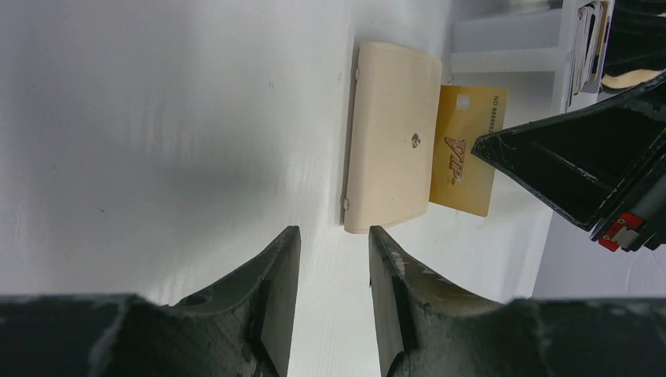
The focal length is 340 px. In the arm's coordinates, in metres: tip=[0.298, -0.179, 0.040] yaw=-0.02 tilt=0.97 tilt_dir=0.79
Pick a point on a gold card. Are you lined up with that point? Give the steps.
Gold card: at (473, 105)
Where the gripper would land if lowered vertically: (287, 215)
Error right in the picture ~ 0.123 m
Error up in the picture ~ 0.053 m
Picture right, in the arm's axes = (cos(yaw), sin(yaw)) = (cos(-0.02), sin(-0.02)) = (1.000, -0.020)
Picture up, in the arm's axes = (-sin(yaw), cos(yaw)) = (0.020, 1.000)
Move = error right * picture right + error up * picture up = 0.123 * (1.000, -0.020) + 0.053 * (0.020, 1.000) = (0.124, 0.051) m
Target = tip + move = (0.298, -0.179) + (0.124, 0.051) = (0.422, -0.128) m
Distance to move = sqrt(0.124**2 + 0.051**2) = 0.134 m
Lined up (within 0.02 m)? 0.134 >= 0.02, so no
